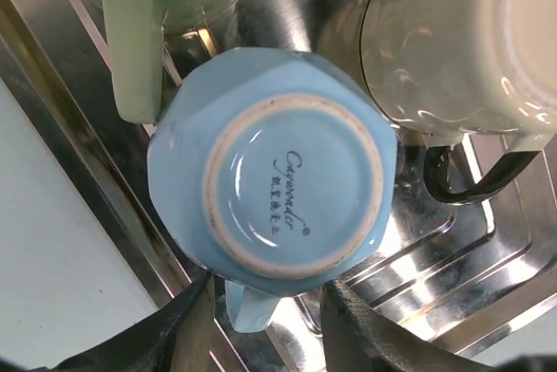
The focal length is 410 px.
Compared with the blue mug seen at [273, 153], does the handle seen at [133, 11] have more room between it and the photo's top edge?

no

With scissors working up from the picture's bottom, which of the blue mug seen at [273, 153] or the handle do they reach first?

the blue mug

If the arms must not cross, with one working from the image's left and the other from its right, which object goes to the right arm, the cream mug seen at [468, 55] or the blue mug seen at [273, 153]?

the cream mug

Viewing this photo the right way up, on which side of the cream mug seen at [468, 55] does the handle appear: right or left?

left

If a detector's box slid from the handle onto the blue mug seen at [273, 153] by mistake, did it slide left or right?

right

